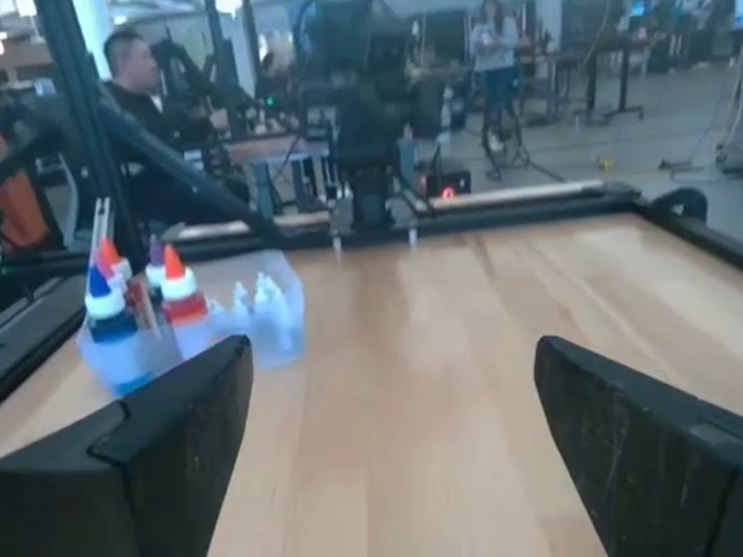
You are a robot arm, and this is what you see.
Measured sideways from the fingers, the position of the bottles located at x=109, y=327 is 0.204 m to the left.
The photo places the bottles located at x=109, y=327 at a depth of 0.389 m.
